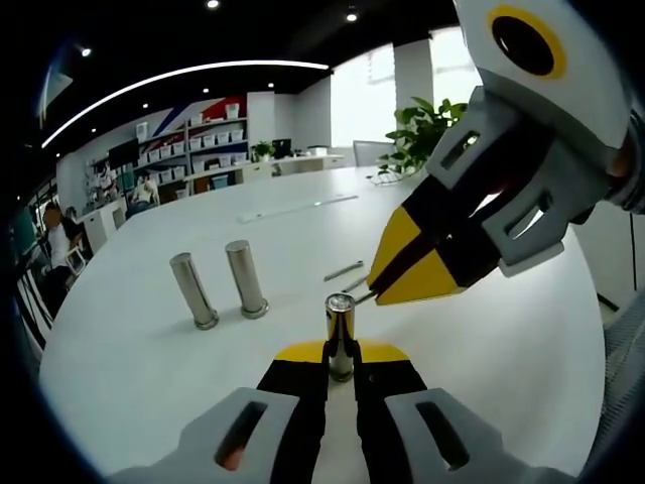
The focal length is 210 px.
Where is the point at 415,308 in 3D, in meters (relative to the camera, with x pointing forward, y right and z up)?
(0.173, 0.070, -0.054)

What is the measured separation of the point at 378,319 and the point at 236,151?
528.6cm

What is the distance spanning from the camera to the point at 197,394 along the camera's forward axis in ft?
0.306

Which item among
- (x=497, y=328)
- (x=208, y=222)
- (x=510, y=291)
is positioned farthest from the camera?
(x=208, y=222)

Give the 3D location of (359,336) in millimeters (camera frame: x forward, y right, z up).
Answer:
(150, 18, -67)

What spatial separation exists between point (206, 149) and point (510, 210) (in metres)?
5.361

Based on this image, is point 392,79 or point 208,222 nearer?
point 208,222

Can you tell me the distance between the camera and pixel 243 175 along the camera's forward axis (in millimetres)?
2505

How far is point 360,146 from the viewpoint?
1561 millimetres

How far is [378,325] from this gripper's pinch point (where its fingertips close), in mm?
53

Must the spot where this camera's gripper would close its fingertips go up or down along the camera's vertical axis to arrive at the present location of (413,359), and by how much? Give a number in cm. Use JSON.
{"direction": "down", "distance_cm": 1.9}

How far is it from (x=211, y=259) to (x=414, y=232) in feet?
0.872

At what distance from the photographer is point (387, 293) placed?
0.343ft

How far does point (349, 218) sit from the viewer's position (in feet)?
1.268

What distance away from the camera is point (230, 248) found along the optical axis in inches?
5.69

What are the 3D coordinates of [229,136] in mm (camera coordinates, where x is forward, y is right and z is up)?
(4059, -2487, 2575)

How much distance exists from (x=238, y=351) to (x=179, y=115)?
594.1 centimetres

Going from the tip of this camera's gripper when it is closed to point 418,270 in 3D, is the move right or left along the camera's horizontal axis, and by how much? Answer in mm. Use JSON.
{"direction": "right", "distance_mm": 34}

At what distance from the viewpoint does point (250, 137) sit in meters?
4.426

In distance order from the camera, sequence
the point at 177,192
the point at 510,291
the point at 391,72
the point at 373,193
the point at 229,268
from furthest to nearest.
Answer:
1. the point at 177,192
2. the point at 391,72
3. the point at 373,193
4. the point at 229,268
5. the point at 510,291

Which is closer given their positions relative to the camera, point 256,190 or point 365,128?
point 256,190

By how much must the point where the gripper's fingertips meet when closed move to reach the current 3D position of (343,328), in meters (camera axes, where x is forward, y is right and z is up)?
(-0.018, 0.000, 0.019)

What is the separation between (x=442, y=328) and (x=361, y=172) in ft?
3.157

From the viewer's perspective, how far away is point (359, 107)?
328.9 centimetres

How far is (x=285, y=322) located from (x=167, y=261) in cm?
23.9

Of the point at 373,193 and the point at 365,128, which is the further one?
the point at 365,128

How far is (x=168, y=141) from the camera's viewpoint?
11.063 feet
